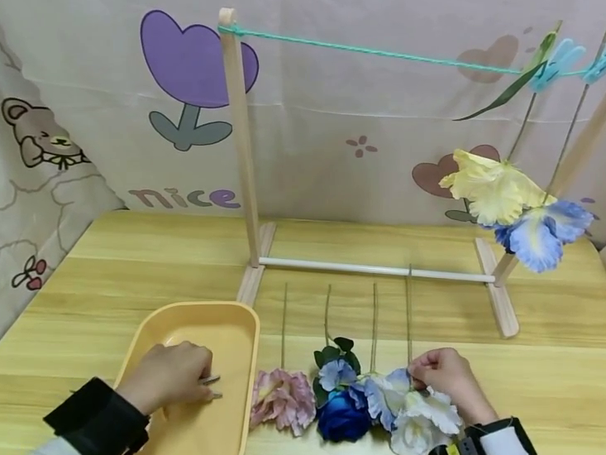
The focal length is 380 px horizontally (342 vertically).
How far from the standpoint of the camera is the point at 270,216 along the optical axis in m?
0.77

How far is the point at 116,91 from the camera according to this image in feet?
1.76

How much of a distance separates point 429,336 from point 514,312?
0.15 meters

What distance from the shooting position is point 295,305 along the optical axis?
63.9 centimetres

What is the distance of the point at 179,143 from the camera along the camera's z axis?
608 mm

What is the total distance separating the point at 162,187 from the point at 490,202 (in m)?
0.56

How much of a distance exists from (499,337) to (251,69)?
22.32 inches

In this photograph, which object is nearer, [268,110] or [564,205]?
[564,205]

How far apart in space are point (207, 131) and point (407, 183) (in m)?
0.34

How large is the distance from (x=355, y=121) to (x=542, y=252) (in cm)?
32.1

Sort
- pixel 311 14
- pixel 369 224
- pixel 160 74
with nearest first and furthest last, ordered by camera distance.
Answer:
pixel 311 14
pixel 160 74
pixel 369 224

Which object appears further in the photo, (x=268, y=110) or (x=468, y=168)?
(x=268, y=110)

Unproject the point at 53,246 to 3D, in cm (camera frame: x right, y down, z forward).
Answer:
(-42.4, 3.4, 70.7)

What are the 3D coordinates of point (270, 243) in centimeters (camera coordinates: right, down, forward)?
(-5.9, 3.1, 72.1)

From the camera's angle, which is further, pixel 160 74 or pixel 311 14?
pixel 160 74

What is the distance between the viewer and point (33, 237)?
654 mm

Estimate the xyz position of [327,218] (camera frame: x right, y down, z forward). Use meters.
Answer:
(0.051, -0.021, 0.773)

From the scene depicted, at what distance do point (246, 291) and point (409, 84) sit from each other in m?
0.44

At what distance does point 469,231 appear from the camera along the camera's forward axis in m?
0.73

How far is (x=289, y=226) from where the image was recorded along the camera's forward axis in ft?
2.50

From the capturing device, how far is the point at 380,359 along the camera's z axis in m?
0.56

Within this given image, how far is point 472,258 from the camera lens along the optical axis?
26.91 inches

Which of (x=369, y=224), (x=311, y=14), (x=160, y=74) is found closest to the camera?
(x=311, y=14)
